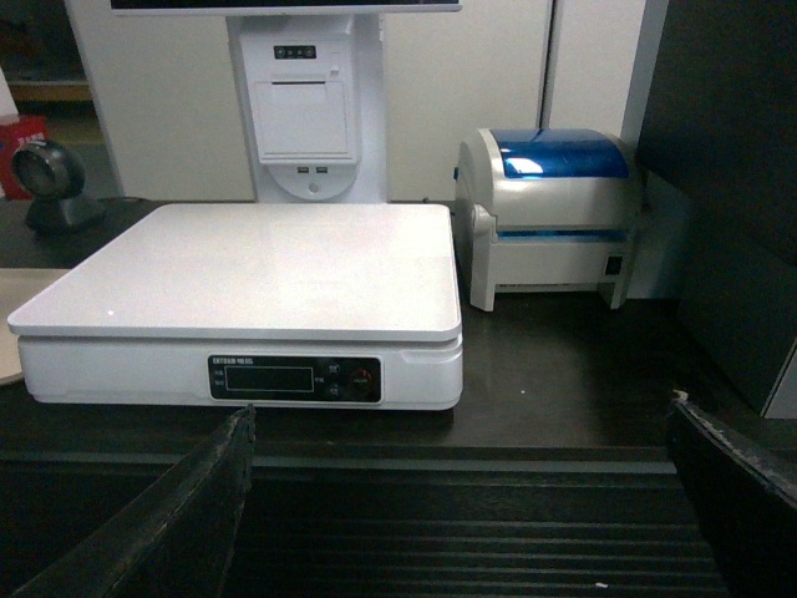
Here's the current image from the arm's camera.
Q: Please say whether the white scale at pixel [172, 335] lies to the right of the robot's hand. (Y/N)
A: N
Q: How much further along its pointing direction must the tool tip go to reach the level of the white scale at pixel [172, 335]? (Unit: cm)
A: 23.3
